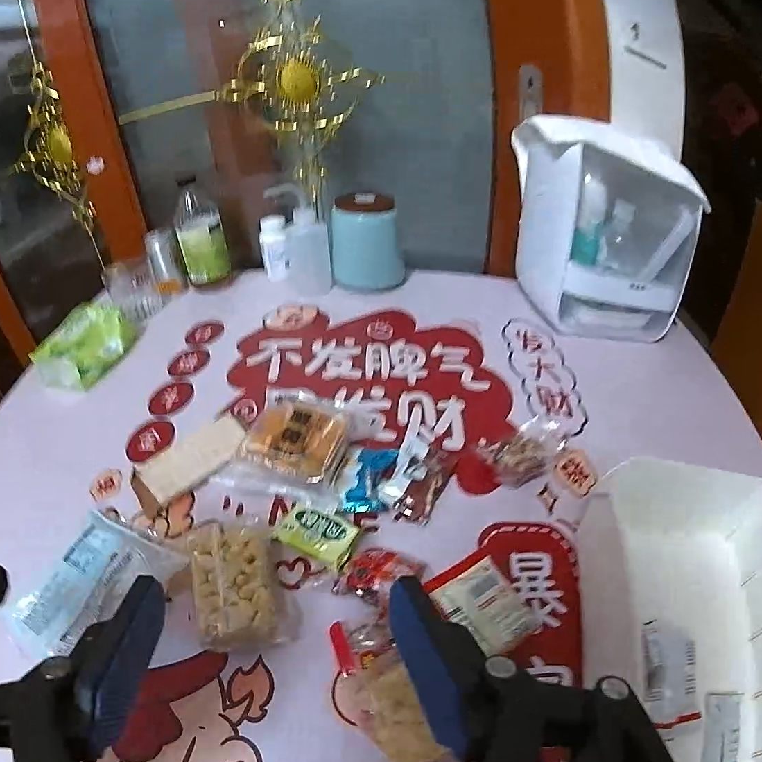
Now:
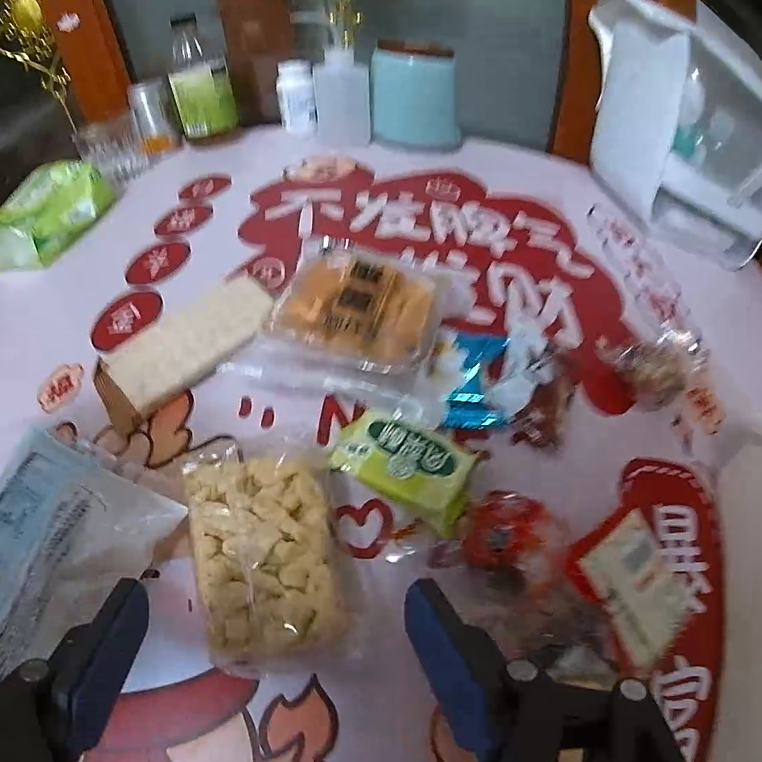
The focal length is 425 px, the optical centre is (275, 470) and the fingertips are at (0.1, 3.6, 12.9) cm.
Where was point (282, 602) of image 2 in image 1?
[239, 607]
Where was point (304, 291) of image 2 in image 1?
[262, 430]
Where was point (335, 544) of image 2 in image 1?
[273, 580]
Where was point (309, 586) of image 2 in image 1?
[254, 598]
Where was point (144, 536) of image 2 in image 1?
[164, 574]
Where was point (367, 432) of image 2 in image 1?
[294, 517]
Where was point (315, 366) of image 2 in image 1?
[265, 479]
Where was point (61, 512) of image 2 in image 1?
[114, 559]
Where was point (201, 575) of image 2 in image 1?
[195, 595]
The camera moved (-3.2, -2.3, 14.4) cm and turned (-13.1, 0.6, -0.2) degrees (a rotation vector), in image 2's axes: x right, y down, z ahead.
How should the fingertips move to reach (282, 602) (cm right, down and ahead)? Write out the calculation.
In image 1: (239, 607)
Lens distortion: small
Corrected for the turn = (239, 607) rotated by (13.1, -0.6, 0.2) degrees = (236, 505)
Parallax in y = 505 - 602 = -97 px
Pixels from centre = 505 - 470 = 35 px
Depth = (focal length * move down - pixels from centre * move ahead) / parallax = (425 * (-2.3) - 35 * 14.4) / (-97) = (-977.5 - 504) / (-97) = -1481.5 / (-97) = 15.3 cm
Right of the camera: about 0.3 cm
Down from the camera: about 4.9 cm
From the fingertips = (right, down, depth) - fingertips = (0.3, 4.9, 15.3) - (0.1, 3.6, 12.9) = (0.2, 1.3, 2.4) cm
Between the fingers? no
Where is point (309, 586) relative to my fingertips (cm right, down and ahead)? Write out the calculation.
In image 1: (254, 598)
Lens distortion: small
Corrected for the turn = (254, 598) rotated by (13.1, -0.6, 0.2) degrees = (250, 497)
Parallax in y = 497 - 586 = -89 px
Pixels from centre = 497 - 470 = 27 px
Depth = (focal length * move down - pixels from centre * move ahead) / parallax = (425 * (-2.3) - 27 * 14.4) / (-89) = (-977.5 - 388.8) / (-89) = -1366.3 / (-89) = 15.4 cm
Right of the camera = (x - centre x) * depth / focal length = (309 - 275) * 15.4 / 425 = 1.2 cm
Down from the camera = (y - centre y) * depth / focal length = (586 - 470) * 15.4 / 425 = 4.2 cm
From the fingertips = (right, down, depth) - fingertips = (1.2, 4.2, 15.4) - (0.1, 3.6, 12.9) = (1.1, 0.6, 2.5) cm
Between the fingers? no
